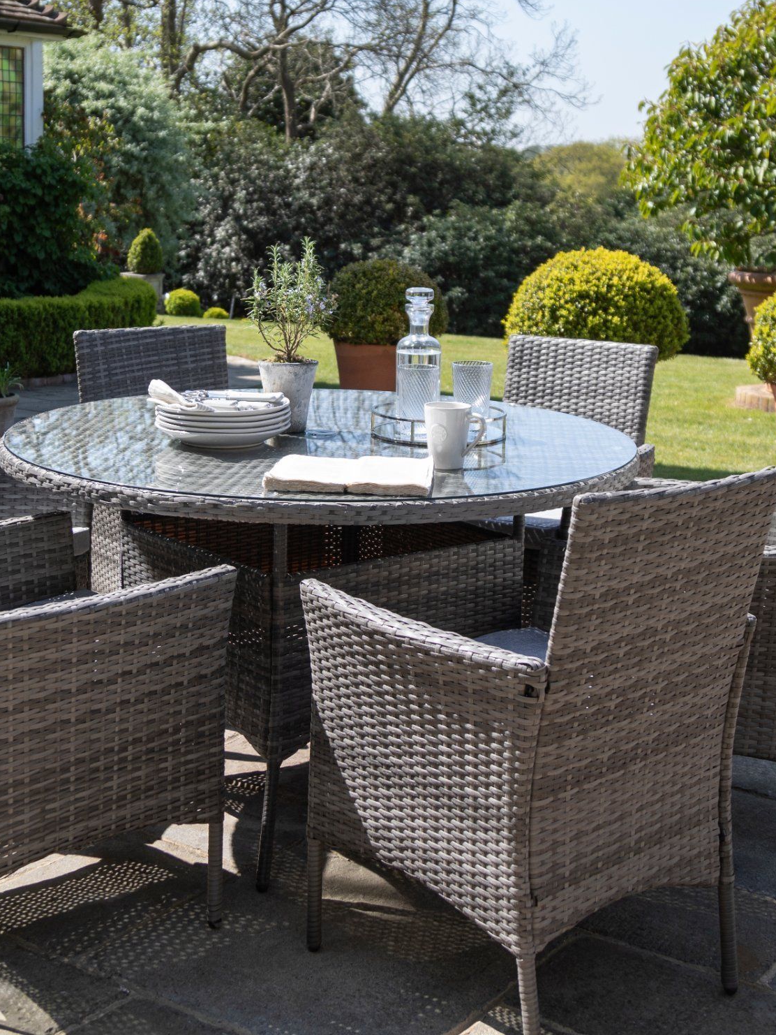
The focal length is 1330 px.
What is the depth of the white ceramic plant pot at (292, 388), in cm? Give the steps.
Edges: (292, 361), (292, 434)
Real span: about 18.6 cm
Span in the image = 434 - 361 = 73 px
Depth = focal length * real span / span in the image = 1330 * 18.6 / 73 = 338.9 cm
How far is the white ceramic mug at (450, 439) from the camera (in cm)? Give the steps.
Edges: (447, 400), (447, 470)
Real span: about 15.4 cm
Span in the image = 470 - 400 = 70 px
Depth = focal length * real span / span in the image = 1330 * 15.4 / 70 = 292.6 cm
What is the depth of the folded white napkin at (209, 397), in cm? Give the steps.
Edges: (148, 392), (286, 406)
Real span: about 35.0 cm
Span in the image = sqrt((286 - 148)^2 + (406 - 392)^2) = 139 px
Depth = focal length * real span / span in the image = 1330 * 35.0 / 139 = 334.9 cm
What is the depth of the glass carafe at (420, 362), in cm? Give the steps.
Edges: (419, 287), (417, 420)
Real span: about 33.6 cm
Span in the image = sqrt((419 - 417)^2 + (420 - 287)^2) = 133 px
Depth = focal length * real span / span in the image = 1330 * 33.6 / 133 = 336.0 cm
